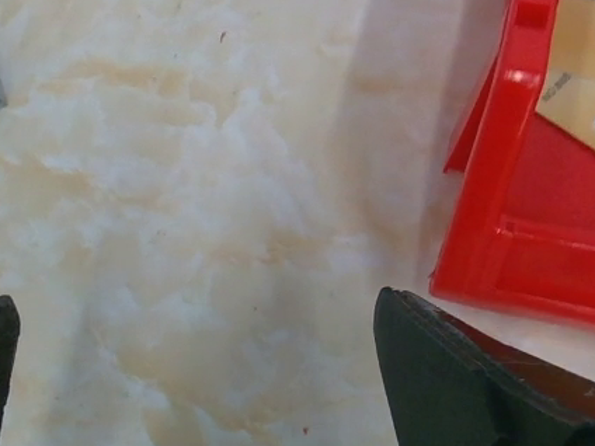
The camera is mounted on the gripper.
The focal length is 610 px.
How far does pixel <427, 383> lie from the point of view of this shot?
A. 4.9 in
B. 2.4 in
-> A.
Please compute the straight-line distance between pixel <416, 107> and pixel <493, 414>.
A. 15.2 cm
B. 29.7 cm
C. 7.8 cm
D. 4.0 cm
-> A.
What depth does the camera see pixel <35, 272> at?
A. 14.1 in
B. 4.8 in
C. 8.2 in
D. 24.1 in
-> C.
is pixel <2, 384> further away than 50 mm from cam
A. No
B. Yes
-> B.
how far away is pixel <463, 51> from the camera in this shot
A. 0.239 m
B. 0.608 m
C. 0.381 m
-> A.
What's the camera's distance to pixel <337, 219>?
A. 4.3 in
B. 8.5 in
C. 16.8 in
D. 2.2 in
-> B.
